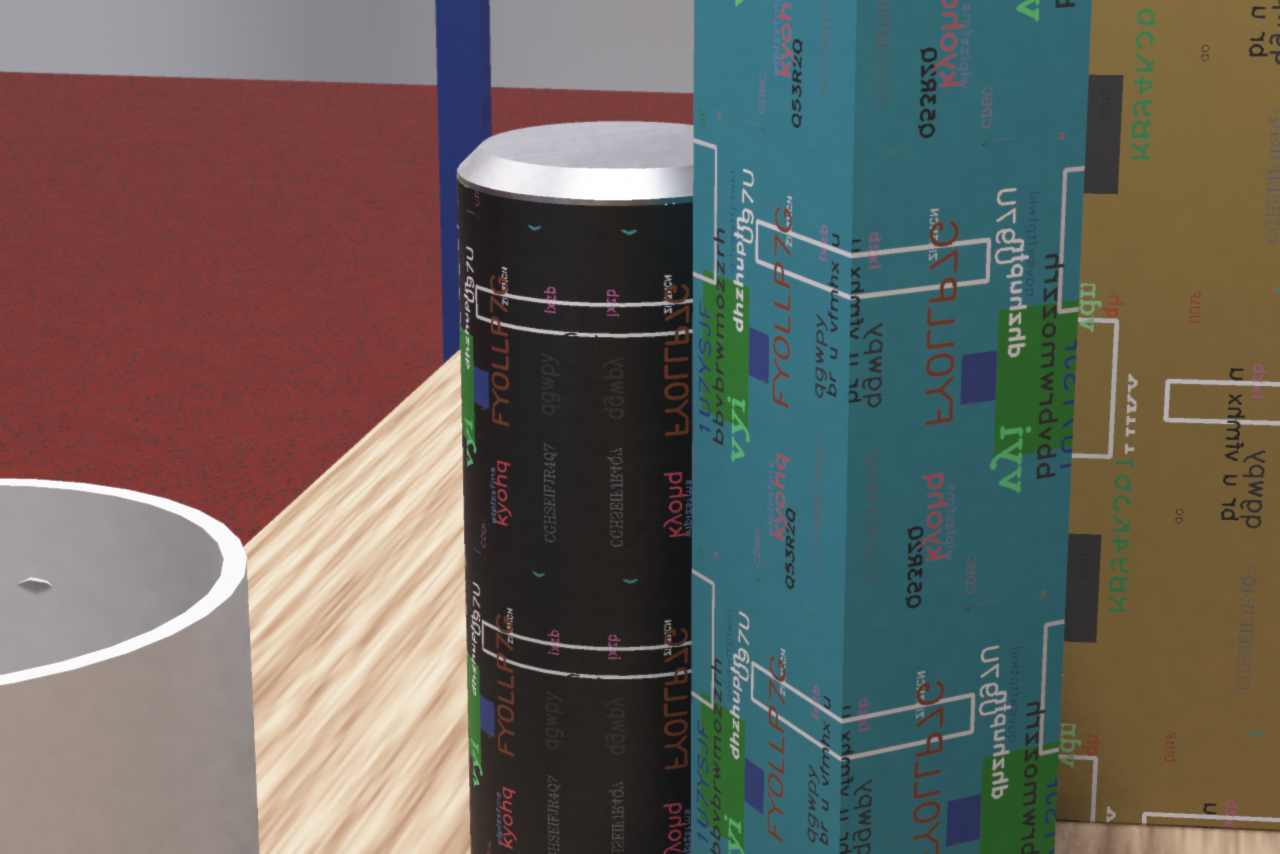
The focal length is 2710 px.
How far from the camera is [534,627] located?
445 mm

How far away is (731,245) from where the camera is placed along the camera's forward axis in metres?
0.399

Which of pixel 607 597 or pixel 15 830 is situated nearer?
pixel 15 830

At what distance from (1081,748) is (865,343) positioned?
158 millimetres

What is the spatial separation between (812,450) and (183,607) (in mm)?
92

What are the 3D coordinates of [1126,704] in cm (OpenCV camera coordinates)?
(9.0, 5.1, 50.1)

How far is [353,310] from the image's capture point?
348.0 cm

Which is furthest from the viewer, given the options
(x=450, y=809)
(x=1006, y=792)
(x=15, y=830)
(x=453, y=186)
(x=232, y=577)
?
(x=453, y=186)

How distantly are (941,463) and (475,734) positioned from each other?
117 millimetres

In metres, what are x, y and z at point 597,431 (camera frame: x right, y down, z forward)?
(-0.007, 0.001, 0.432)

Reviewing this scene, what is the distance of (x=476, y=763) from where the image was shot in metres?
0.465

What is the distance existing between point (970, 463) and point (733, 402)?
0.039 m

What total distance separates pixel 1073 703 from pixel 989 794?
103 millimetres

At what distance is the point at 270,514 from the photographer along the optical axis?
8.722ft

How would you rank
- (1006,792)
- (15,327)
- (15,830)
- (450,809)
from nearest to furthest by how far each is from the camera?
(15,830)
(1006,792)
(450,809)
(15,327)

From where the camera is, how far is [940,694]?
39.4 centimetres

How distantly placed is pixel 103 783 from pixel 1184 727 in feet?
0.783

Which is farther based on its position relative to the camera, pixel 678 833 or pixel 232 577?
pixel 678 833

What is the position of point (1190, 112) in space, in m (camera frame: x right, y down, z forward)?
(0.096, -0.055, 0.470)

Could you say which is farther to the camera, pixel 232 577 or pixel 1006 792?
pixel 1006 792

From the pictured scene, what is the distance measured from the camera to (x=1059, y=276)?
38.5 cm

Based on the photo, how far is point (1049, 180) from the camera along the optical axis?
38.0 centimetres

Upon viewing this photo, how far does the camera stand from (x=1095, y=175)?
475 mm
